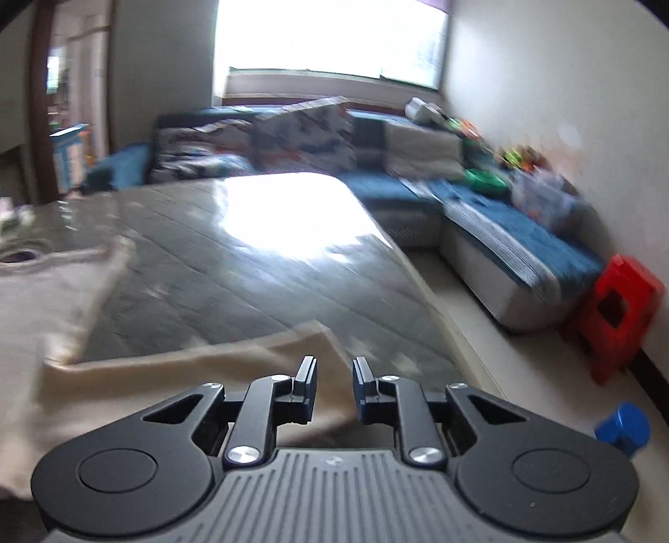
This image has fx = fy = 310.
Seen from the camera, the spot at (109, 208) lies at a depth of 16.8 inches.
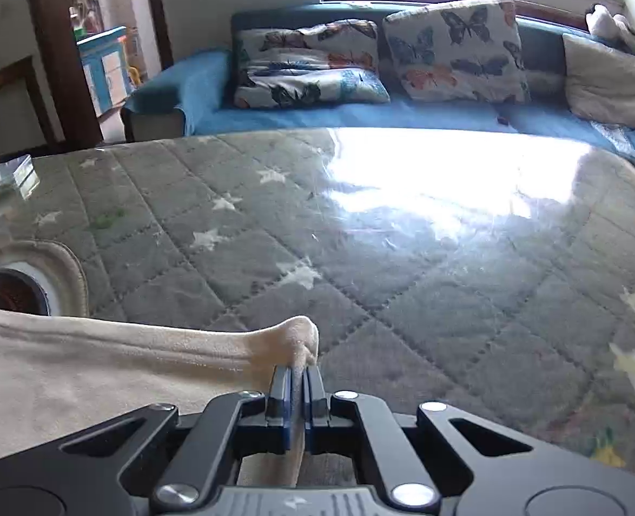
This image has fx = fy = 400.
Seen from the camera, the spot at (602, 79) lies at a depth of 55.0 inches.
